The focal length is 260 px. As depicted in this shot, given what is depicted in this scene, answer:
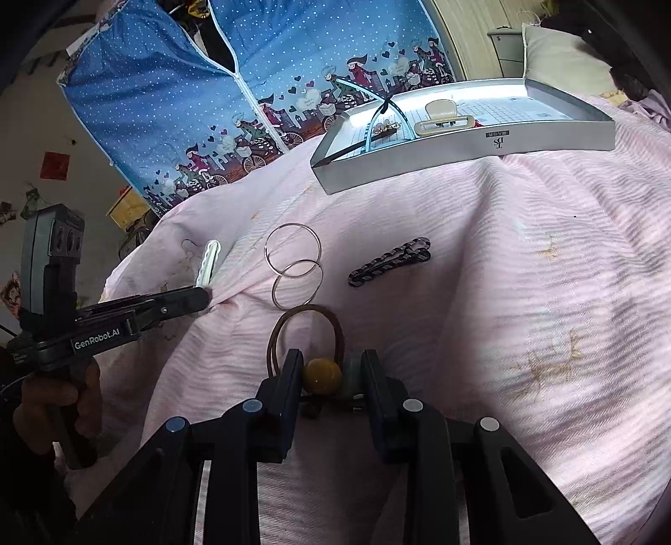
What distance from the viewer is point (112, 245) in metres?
1.237

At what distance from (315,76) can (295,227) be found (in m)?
0.818

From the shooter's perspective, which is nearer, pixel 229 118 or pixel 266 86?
pixel 266 86

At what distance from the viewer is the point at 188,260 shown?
0.945 feet

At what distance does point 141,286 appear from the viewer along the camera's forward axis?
341 mm

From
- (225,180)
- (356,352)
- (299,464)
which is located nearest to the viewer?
(299,464)

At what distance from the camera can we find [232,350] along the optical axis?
17.1cm

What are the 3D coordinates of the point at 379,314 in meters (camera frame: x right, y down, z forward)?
(0.026, 0.012, 0.137)

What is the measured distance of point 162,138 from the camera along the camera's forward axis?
782 mm

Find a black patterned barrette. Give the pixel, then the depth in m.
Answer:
(390, 262), 0.156 m

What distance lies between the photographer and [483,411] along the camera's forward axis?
0.073m

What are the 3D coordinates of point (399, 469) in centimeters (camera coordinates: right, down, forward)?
(2.6, 6.9, 8.1)

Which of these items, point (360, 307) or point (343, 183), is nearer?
point (360, 307)

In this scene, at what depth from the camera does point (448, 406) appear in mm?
82

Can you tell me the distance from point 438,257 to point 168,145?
1.183 m

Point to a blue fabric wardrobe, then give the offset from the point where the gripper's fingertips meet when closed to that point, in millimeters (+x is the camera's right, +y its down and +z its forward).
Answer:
[168,105], offset (-665, -798, 550)

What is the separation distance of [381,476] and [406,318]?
7.7 centimetres

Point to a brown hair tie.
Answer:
(306, 336)

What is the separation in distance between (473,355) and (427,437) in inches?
1.58

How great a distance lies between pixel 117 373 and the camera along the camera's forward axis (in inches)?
8.23
